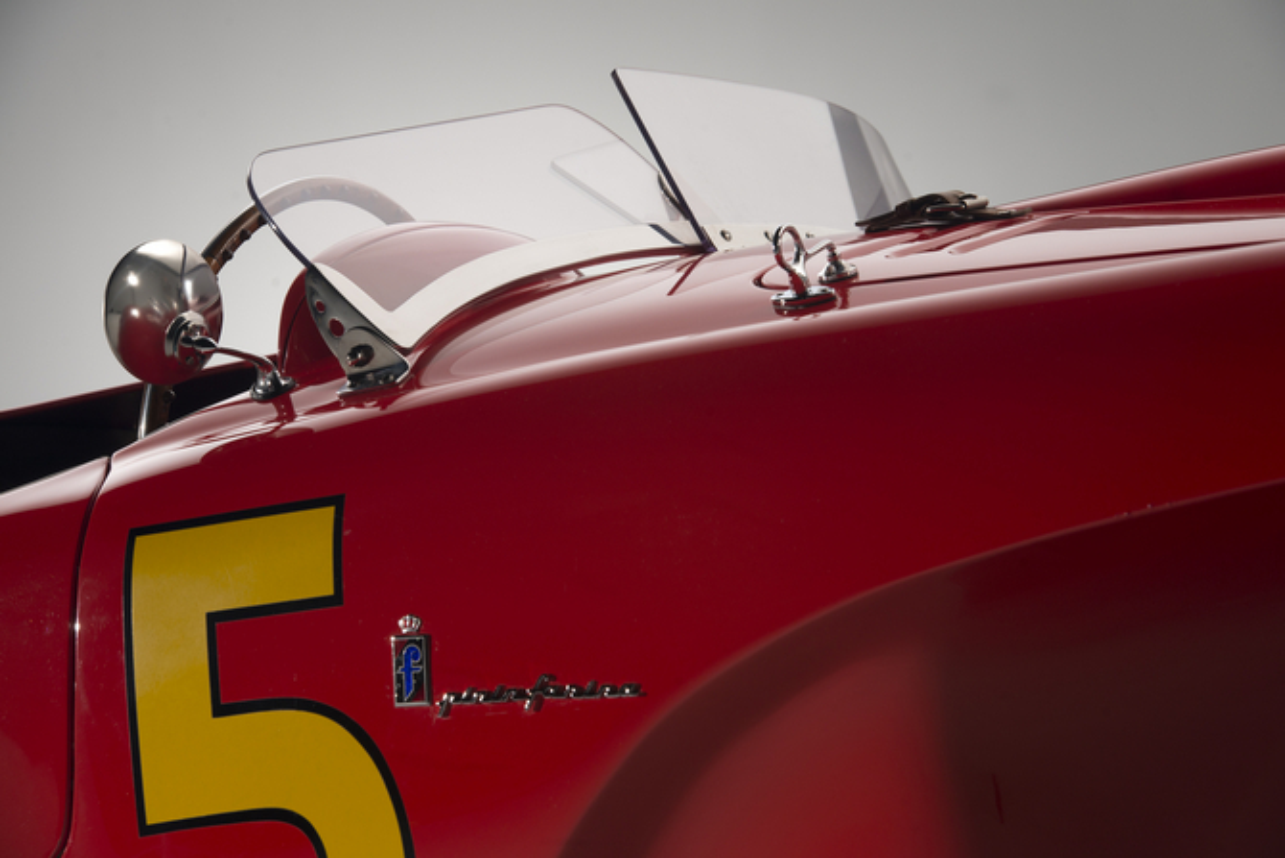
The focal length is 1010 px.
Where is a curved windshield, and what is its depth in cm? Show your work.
Pixel: (560, 192)
Edge pixels: (273, 227), (883, 146)
Apparent size = √((883 - 273)² + (227 - 146)²) = 615 px
True size ≈ 64.5 cm
Distance = focal length · true size / apparent size = 1010 · 64.5 / 615 = 105.9 cm
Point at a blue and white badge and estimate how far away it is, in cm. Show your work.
Pixel: (411, 665)
Edge pixels: (409, 615), (415, 705)
Apparent size = √((415 - 409)² + (705 - 615)²) = 90 px
True size ≈ 5.3 cm
Distance = focal length · true size / apparent size = 1010 · 5.3 / 90 = 59.5 cm
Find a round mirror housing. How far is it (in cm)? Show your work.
Pixel: (162, 311)
Edge pixels: (156, 382), (167, 240)
Apparent size = √((167 - 156)² + (382 - 240)²) = 142 px
True size ≈ 11.3 cm
Distance = focal length · true size / apparent size = 1010 · 11.3 / 142 = 80.4 cm
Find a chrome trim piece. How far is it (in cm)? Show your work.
Pixel: (351, 334)
Edge pixels: (307, 269), (386, 384)
Apparent size = √((386 - 307)² + (384 - 269)²) = 140 px
True size ≈ 10.7 cm
Distance = focal length · true size / apparent size = 1010 · 10.7 / 140 = 77.2 cm
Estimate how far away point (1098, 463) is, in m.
0.50
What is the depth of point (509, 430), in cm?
61.3
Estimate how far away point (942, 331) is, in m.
0.55
